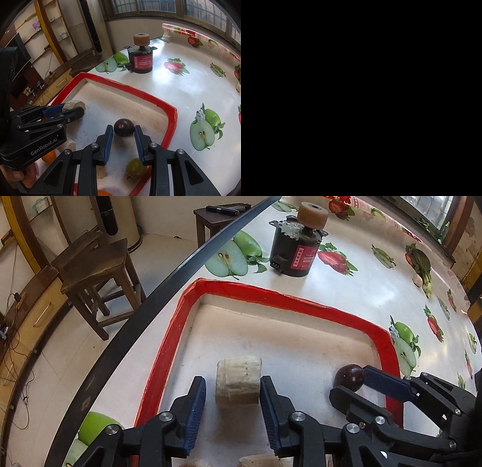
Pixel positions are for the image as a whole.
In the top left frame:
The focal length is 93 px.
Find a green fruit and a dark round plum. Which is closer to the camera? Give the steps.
Green fruit: pixel (135, 167), depth: about 8.7 cm
Dark round plum: pixel (123, 127), depth: about 11.4 cm
Depths: 8.7 < 11.4
Closer: green fruit
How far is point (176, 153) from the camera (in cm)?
6.4
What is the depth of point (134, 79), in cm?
20.4
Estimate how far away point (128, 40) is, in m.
1.389
